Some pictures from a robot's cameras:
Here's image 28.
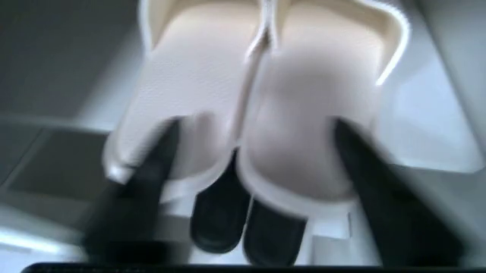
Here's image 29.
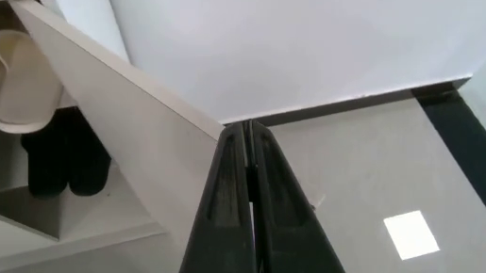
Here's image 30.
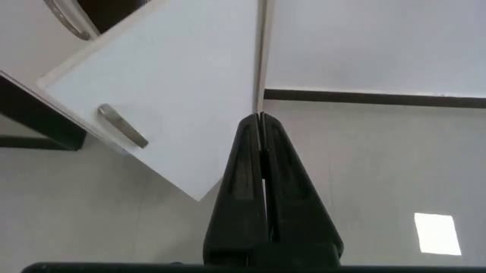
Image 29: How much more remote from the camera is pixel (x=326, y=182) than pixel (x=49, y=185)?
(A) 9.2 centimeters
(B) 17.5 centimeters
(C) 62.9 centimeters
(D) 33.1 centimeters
(D) 33.1 centimeters
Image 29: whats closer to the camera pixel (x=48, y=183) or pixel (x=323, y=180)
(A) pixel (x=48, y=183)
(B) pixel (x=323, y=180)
(A) pixel (x=48, y=183)
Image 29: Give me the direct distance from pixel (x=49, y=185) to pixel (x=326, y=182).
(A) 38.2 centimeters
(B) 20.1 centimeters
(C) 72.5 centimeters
(C) 72.5 centimeters
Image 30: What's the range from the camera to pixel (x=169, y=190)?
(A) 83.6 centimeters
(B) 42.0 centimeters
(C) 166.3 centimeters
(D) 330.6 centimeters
(A) 83.6 centimeters
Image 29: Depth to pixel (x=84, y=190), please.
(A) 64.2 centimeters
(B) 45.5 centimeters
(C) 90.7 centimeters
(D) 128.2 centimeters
(A) 64.2 centimeters
